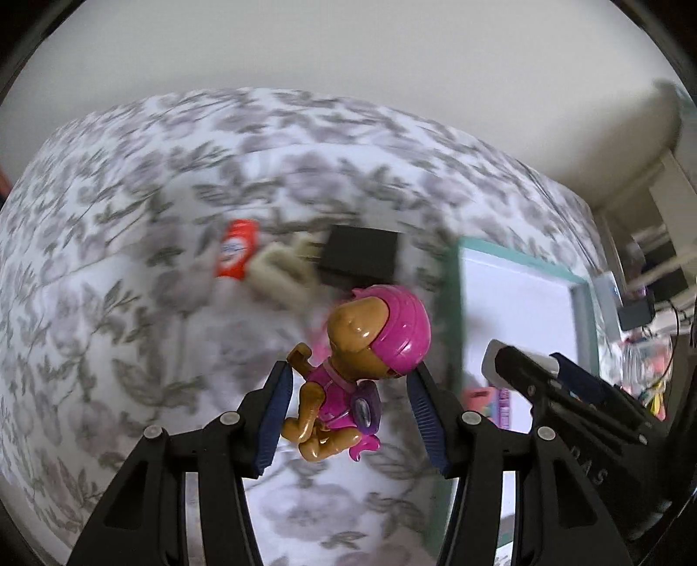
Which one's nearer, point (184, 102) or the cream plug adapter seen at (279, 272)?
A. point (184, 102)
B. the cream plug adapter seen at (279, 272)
B. the cream plug adapter seen at (279, 272)
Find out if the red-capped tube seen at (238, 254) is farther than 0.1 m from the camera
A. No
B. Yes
B. Yes
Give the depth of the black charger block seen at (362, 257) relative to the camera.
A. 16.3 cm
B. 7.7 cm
A. 16.3 cm
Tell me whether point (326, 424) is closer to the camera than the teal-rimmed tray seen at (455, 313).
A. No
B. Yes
B. Yes
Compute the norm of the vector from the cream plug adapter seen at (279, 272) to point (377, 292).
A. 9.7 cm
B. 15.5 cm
A. 9.7 cm
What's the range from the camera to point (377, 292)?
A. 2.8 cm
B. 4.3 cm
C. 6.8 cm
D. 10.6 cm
D. 10.6 cm
